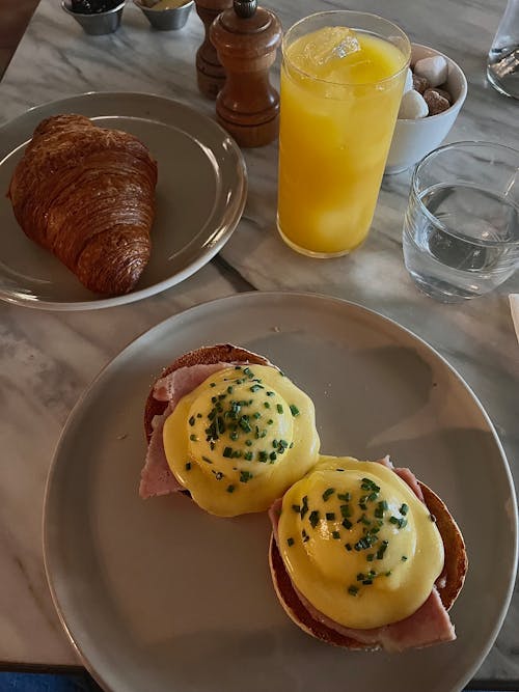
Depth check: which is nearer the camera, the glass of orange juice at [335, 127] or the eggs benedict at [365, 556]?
That would be the eggs benedict.
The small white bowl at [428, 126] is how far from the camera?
55.9cm or so.
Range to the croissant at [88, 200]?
That's 54.0cm.
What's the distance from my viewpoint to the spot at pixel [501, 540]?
Estimated at 44.6cm.
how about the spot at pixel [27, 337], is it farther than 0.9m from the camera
no
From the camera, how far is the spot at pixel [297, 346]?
Roughly 51.9cm.
